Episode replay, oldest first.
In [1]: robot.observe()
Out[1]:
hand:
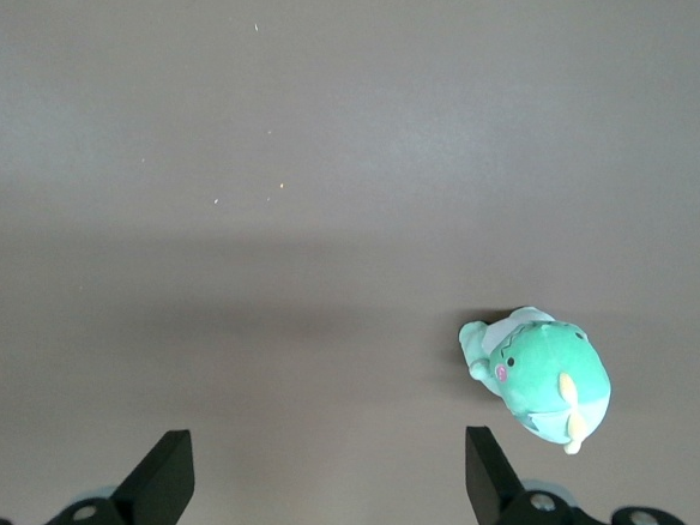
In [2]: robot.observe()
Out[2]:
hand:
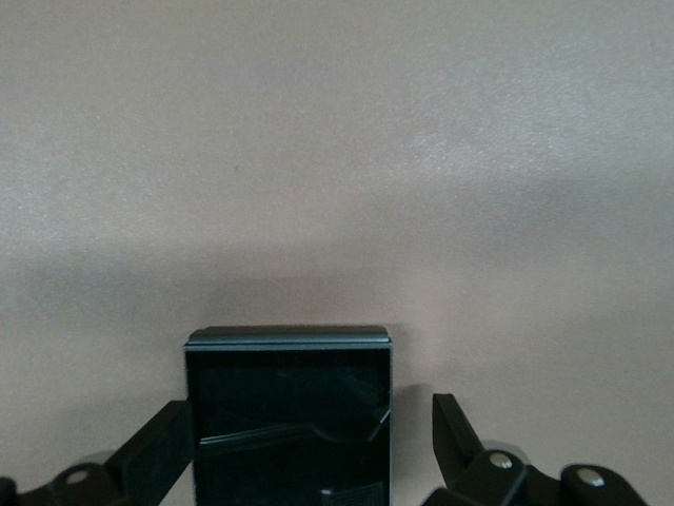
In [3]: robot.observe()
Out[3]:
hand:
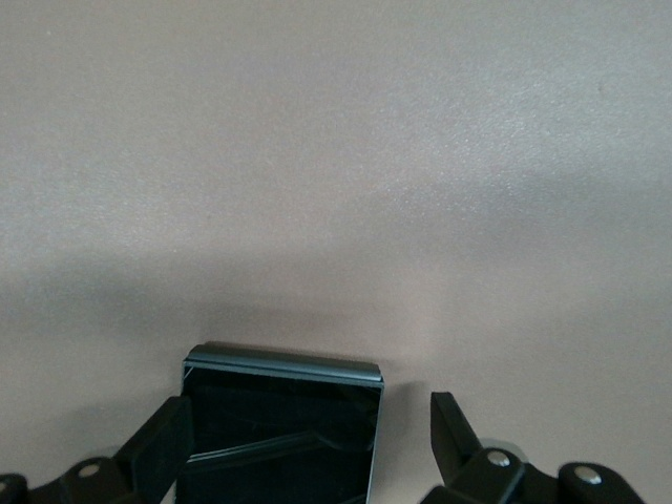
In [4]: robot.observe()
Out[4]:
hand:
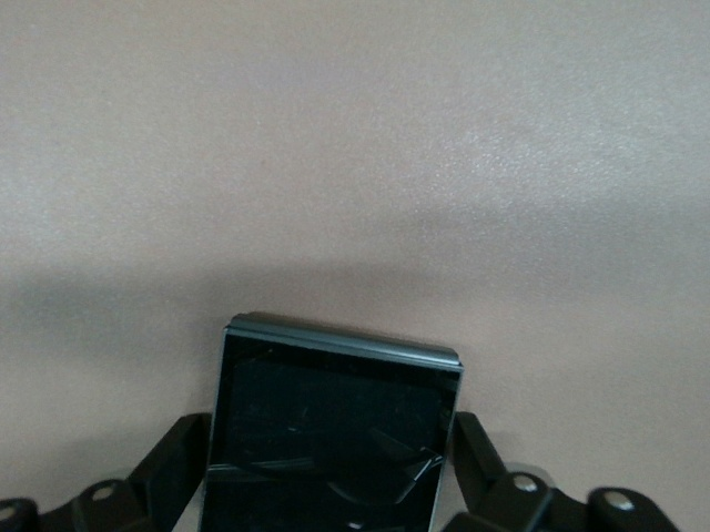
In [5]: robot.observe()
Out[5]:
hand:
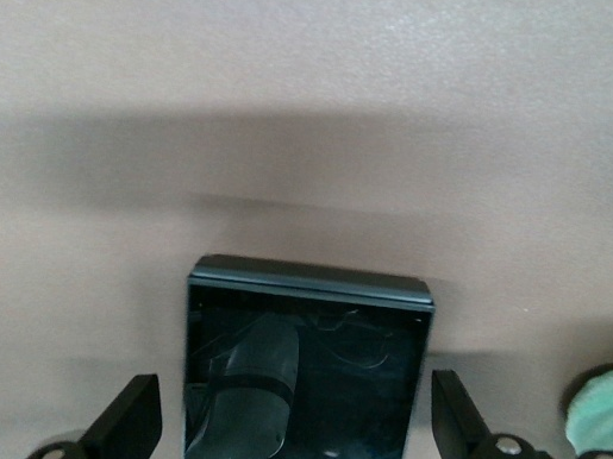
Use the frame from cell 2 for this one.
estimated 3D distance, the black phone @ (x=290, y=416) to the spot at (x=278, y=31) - 5 in
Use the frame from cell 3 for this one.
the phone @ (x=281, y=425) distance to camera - 6 in
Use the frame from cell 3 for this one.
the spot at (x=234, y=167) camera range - 6 in
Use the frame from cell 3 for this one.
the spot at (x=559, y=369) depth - 6 in
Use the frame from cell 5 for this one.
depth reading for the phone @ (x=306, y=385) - 5 in
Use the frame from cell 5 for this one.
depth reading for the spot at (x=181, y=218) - 6 in
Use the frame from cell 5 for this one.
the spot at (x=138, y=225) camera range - 6 in
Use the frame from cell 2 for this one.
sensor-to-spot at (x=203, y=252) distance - 6 in
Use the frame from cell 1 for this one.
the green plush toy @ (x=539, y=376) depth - 16 in
